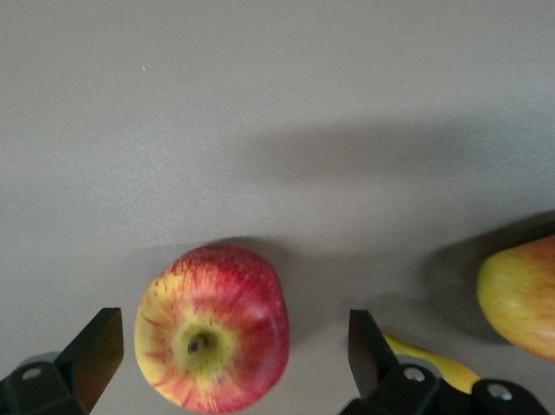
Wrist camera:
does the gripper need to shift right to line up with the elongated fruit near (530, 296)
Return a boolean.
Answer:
true
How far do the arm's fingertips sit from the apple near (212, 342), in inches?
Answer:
around 0.4 inches
